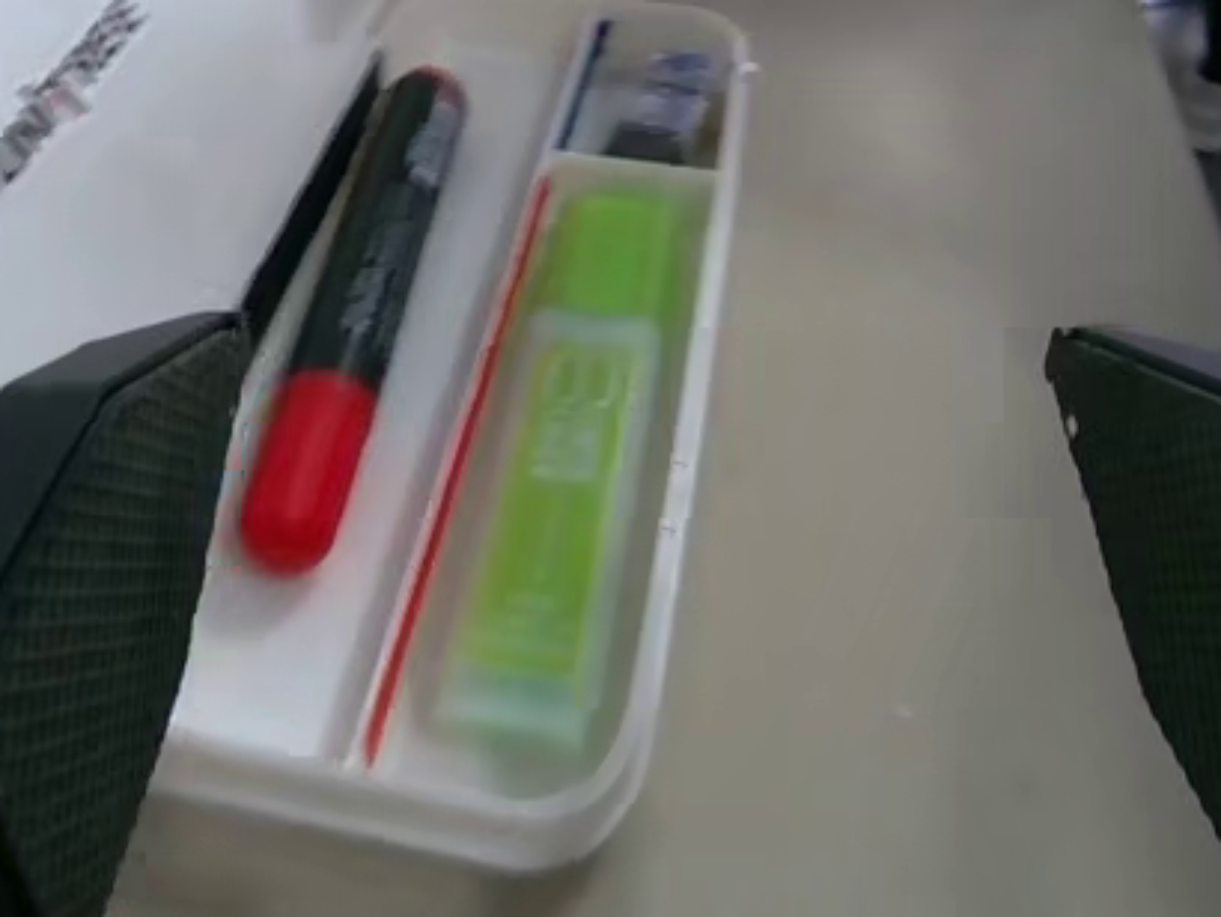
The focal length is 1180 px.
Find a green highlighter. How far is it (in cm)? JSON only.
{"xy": [525, 668], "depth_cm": 17.5}
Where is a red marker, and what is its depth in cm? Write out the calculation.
Location: (314, 442)
Edges: (312, 306), (397, 333)
Size in the image = √((397 − 312)² + (333 − 306)²) = 89 px
True size ≈ 1.6 cm
Distance from the camera = focal length × true size / size in the image = 1180 × 1.6 / 89 = 21.2 cm
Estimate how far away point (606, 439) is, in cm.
20.4
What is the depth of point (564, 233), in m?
0.235
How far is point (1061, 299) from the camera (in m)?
0.242
